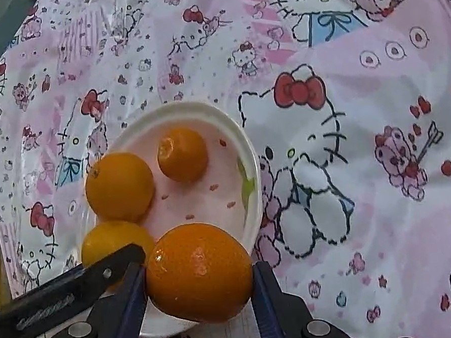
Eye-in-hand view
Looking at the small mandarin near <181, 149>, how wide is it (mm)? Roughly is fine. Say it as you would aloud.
forty-one millimetres

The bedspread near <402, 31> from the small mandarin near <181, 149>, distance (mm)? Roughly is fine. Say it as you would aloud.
one hundred ninety-five millimetres

